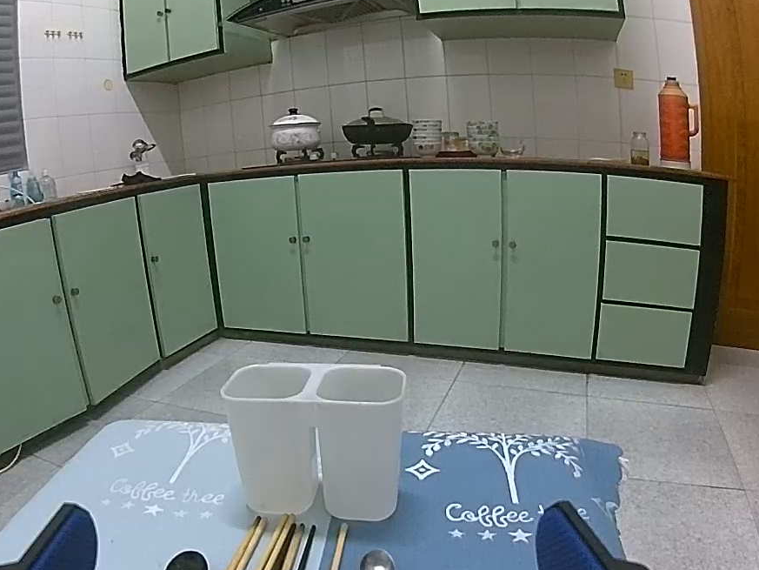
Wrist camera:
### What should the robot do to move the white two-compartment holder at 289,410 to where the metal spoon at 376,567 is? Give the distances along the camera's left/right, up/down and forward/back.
6.8 centimeters to the right, 12.2 centimeters down, 3.1 centimeters back

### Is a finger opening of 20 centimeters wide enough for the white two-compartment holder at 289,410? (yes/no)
yes

